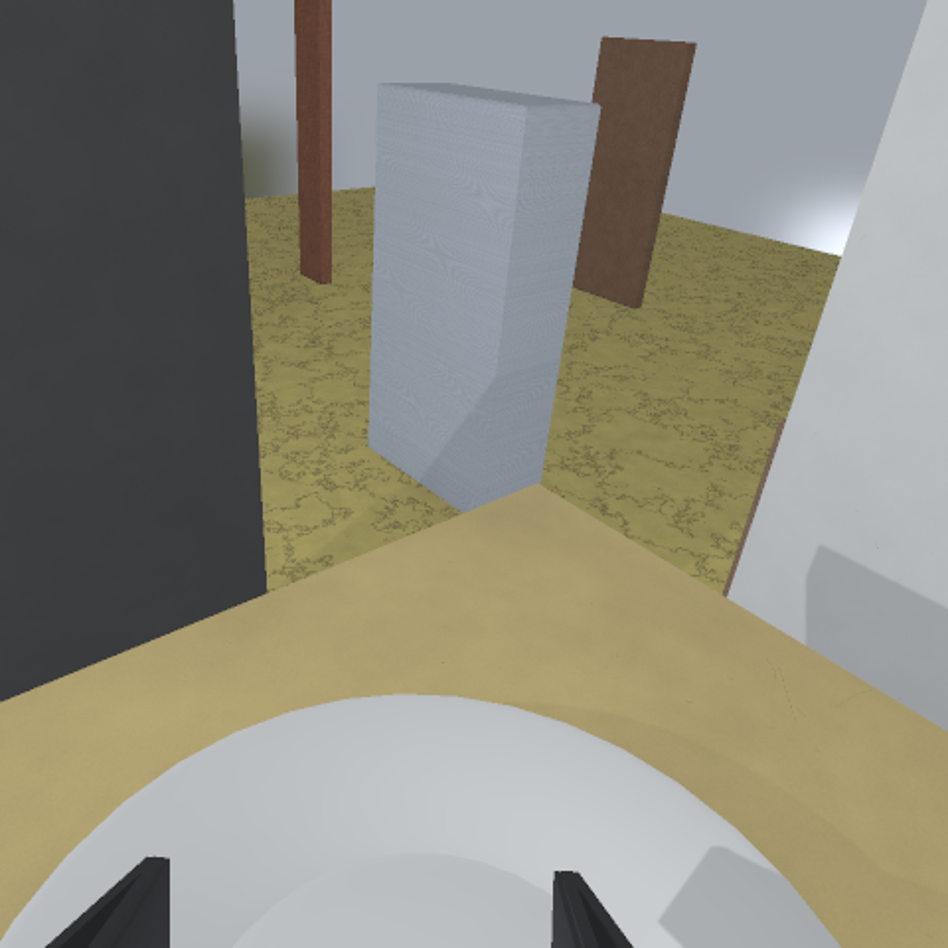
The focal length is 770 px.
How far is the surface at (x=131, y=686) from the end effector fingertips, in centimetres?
16.3 cm
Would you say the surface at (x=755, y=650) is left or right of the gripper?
Right
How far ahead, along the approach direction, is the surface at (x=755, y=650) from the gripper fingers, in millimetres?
172 mm
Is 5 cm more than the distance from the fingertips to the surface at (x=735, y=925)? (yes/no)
No
